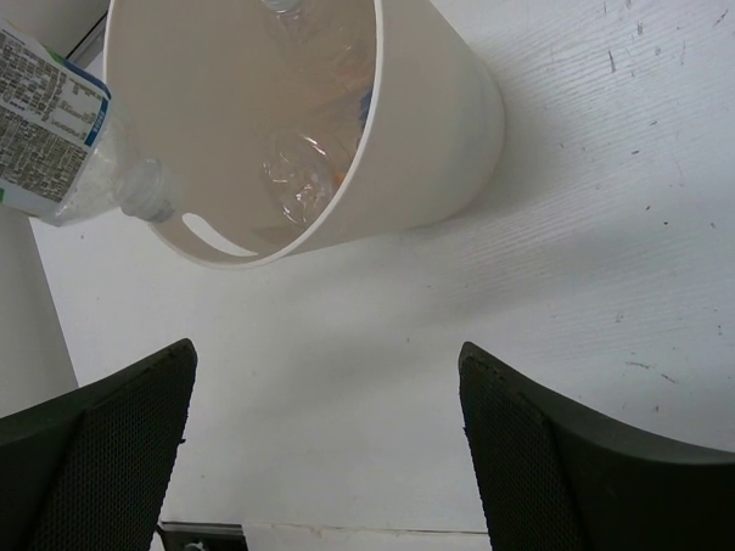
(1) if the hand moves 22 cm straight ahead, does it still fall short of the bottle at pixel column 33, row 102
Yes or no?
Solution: No.
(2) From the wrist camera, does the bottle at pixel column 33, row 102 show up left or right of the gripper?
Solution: Left.
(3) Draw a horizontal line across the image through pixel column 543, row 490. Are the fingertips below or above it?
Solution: Above.
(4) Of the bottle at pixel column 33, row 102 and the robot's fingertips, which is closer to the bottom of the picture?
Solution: The robot's fingertips.
